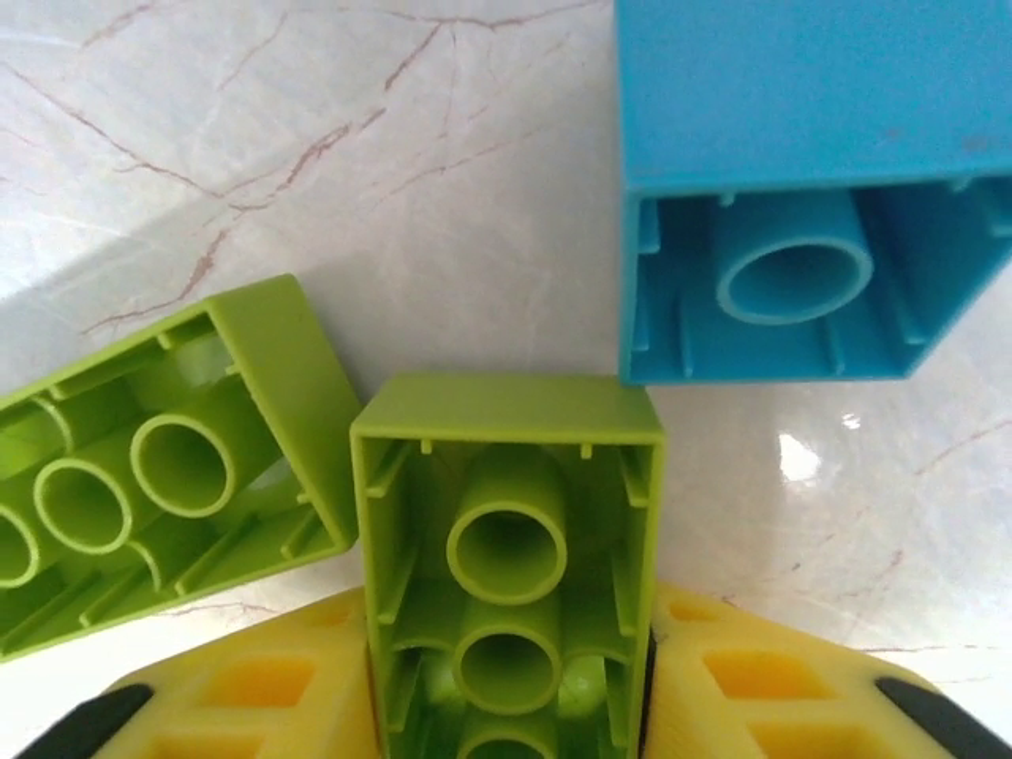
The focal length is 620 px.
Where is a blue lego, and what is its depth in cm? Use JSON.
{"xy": [816, 146], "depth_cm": 4.5}
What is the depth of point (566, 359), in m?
0.08
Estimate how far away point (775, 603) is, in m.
0.09
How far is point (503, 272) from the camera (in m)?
0.08
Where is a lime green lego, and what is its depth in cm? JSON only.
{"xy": [508, 489], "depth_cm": 6.7}
